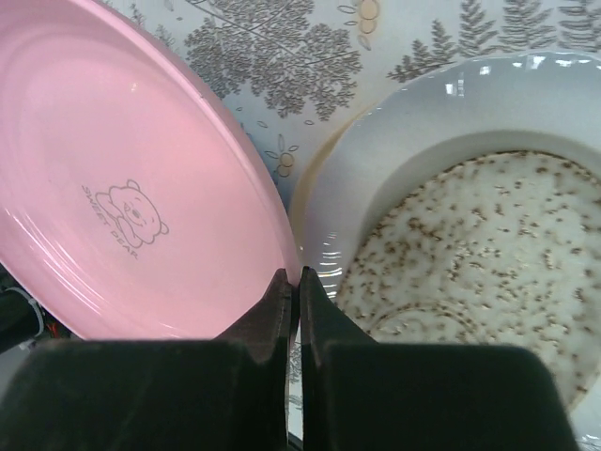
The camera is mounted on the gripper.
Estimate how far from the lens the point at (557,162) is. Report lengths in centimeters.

15.5 cm.

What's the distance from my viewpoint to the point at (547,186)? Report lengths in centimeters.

16.0 cm.

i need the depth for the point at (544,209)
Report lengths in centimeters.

16.2 cm.

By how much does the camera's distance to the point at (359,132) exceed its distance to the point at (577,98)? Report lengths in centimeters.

3.5 cm.

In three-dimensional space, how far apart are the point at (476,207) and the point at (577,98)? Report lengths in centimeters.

5.7 cm.

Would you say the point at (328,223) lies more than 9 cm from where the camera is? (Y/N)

Y.

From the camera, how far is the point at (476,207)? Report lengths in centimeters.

17.2 cm.

